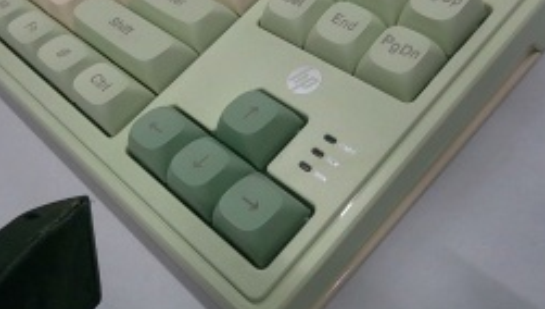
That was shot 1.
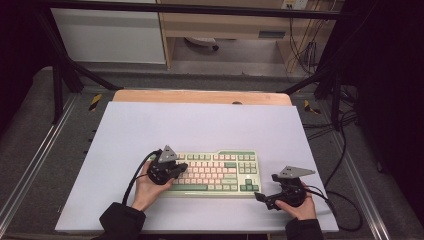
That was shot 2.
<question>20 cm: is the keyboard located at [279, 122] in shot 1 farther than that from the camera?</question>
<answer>No.</answer>
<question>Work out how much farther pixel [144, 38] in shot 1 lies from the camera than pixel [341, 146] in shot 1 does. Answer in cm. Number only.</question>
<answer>3.1</answer>
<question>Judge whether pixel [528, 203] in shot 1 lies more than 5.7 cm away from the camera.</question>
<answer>Yes.</answer>
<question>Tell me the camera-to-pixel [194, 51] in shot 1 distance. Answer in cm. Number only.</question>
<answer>15.1</answer>
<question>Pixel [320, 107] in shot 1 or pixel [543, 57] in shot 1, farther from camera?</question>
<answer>pixel [543, 57] in shot 1</answer>
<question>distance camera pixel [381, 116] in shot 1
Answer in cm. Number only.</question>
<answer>12.2</answer>
